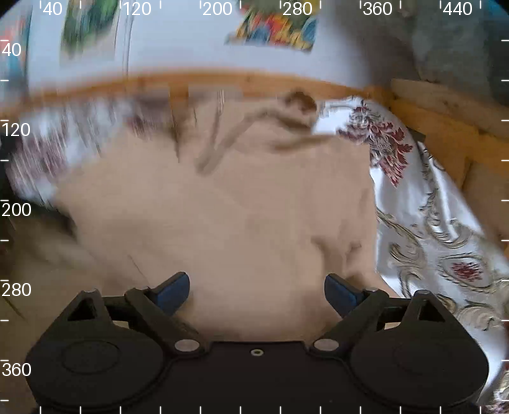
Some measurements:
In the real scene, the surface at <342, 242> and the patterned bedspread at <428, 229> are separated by 6.3 inches, point to point.
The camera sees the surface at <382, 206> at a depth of 12.1 inches.
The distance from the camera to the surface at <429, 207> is 12.1 inches.
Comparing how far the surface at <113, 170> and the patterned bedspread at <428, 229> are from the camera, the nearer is the patterned bedspread at <428, 229>.
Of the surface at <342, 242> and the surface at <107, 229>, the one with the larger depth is the surface at <107, 229>.
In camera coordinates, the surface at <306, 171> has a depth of 13.5 inches.
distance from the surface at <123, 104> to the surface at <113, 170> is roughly 12.0 inches
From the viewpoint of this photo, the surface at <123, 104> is 21.0 inches away.
